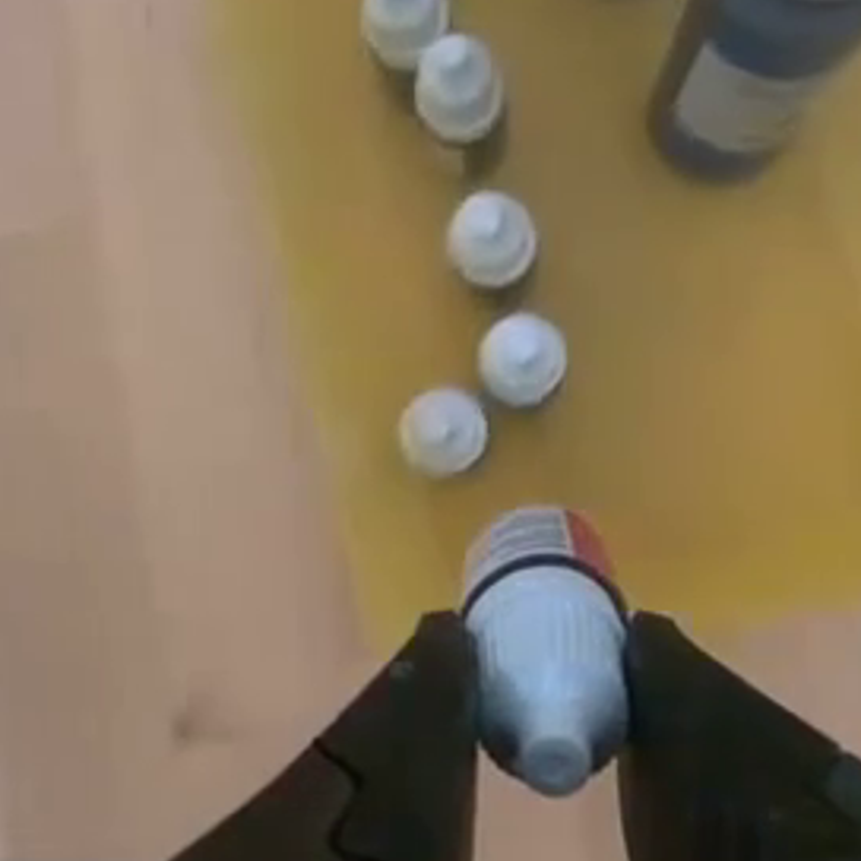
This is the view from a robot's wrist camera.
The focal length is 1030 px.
Looking through the camera, the white-topped bottle seen at x=520, y=359 is about 22.2 centimetres away.
A gripper closing on the white-topped bottle seen at x=520, y=359 needs an opening of about 1.9 centimetres.
The distance between the camera and the blue-topped bottle seen at x=789, y=11 comes out to 15.4 centimetres.
The camera depth at the yellow tray is 24.2 centimetres.
